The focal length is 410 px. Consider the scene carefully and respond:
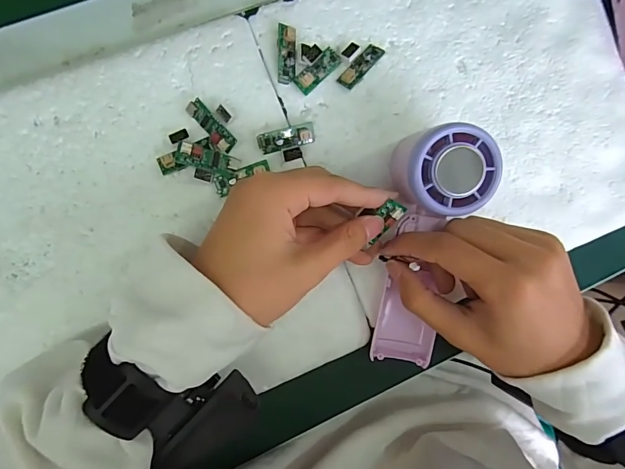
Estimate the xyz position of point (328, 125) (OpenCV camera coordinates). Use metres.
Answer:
(0.012, -0.078, 0.292)

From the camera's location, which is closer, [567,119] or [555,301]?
[555,301]

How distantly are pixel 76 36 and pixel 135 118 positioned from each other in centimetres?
7.7

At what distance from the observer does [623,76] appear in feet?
1.07

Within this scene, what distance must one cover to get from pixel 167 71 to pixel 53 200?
0.11 m

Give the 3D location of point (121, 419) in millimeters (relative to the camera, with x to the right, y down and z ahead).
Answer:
(-97, 93, 205)

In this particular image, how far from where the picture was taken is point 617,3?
33.3cm

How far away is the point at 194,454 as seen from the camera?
24.7cm

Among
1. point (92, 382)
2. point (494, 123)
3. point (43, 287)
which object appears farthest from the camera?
point (494, 123)

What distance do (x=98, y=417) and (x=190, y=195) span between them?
140 mm

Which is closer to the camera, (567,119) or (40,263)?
(40,263)

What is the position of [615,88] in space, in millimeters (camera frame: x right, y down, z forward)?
(242, -117, 327)

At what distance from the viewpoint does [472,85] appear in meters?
0.31

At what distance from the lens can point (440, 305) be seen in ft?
0.84

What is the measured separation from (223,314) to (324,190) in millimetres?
90

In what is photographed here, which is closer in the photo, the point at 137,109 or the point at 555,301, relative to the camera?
the point at 555,301

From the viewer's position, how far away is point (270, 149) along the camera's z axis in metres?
0.28

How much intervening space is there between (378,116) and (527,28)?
5.57 inches

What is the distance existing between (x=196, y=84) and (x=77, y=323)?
0.583 feet

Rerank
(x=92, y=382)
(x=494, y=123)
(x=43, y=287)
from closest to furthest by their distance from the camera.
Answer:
(x=92, y=382)
(x=43, y=287)
(x=494, y=123)

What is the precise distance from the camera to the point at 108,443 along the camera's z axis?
0.21 m

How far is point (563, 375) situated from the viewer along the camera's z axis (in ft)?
0.78

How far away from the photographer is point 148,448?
0.23 m
